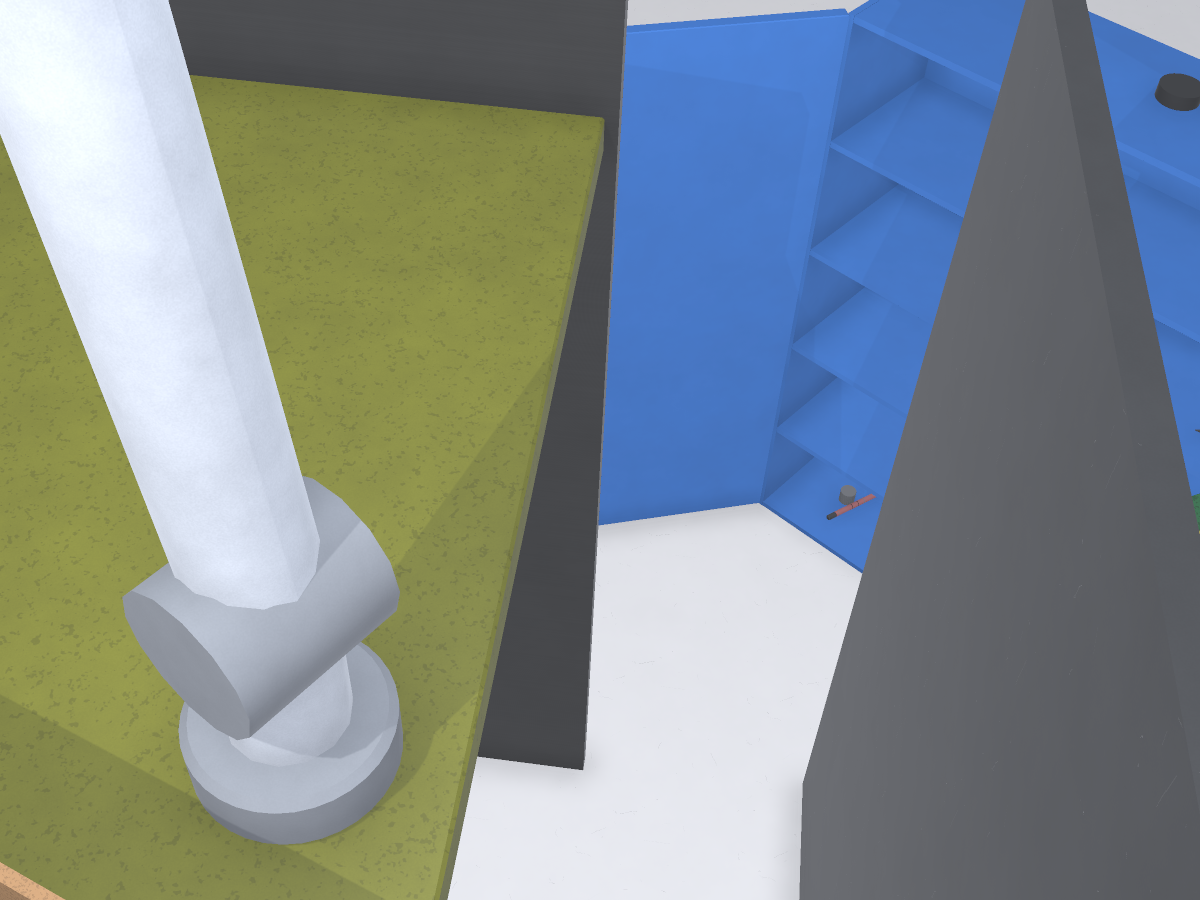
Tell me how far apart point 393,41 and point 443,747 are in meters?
0.522

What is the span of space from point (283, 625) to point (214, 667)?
0.094ft

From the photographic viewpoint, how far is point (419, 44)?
951 millimetres

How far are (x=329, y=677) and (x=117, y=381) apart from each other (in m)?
0.174

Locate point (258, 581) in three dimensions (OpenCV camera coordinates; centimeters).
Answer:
(-12.2, 4.7, 50.4)

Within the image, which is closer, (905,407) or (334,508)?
(334,508)

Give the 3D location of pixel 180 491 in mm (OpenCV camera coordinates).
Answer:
(-140, 14, 471)

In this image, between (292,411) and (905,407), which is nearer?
(292,411)

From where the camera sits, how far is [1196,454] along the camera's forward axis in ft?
4.563

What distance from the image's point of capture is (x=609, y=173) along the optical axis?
1010 millimetres

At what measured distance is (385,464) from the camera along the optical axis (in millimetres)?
751

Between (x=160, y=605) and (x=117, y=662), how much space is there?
0.175m

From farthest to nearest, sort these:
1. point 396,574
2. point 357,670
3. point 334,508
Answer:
1. point 396,574
2. point 357,670
3. point 334,508

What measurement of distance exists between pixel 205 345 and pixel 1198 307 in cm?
111.9

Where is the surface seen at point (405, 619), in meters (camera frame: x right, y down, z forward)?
(-0.094, 0.082, 0.684)

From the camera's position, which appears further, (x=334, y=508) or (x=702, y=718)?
(x=702, y=718)

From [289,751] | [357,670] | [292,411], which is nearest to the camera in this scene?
[289,751]

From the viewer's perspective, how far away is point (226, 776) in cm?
58.5

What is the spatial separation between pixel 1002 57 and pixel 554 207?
0.626m

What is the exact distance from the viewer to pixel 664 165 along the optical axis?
1457 millimetres

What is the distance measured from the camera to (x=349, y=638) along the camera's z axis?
545 mm

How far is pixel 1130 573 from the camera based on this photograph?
1.853 feet

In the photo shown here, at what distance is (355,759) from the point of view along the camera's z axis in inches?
23.31
